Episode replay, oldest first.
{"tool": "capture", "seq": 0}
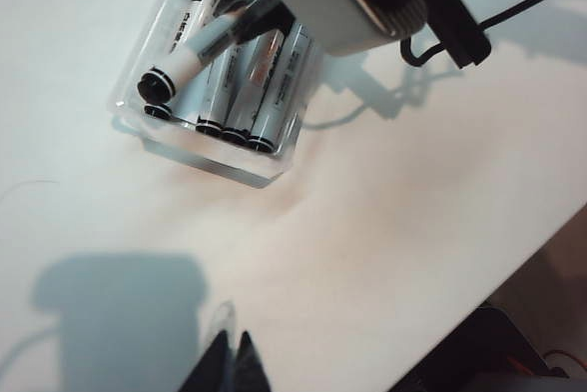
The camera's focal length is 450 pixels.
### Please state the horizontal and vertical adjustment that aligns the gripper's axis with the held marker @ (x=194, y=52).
29mm to the left / 26mm up.

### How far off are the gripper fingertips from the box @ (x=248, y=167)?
153mm.

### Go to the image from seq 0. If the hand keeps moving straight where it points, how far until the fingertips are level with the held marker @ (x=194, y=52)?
138mm.

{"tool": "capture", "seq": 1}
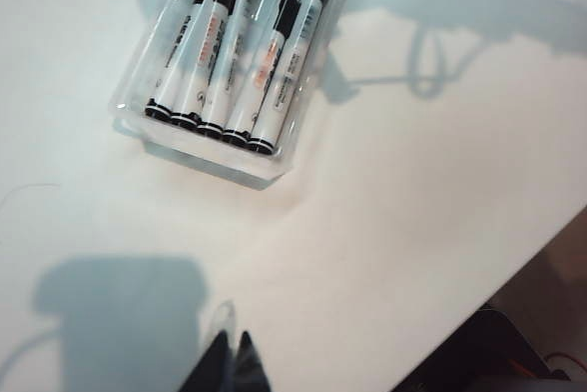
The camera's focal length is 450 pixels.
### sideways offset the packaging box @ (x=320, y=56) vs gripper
36mm to the right.

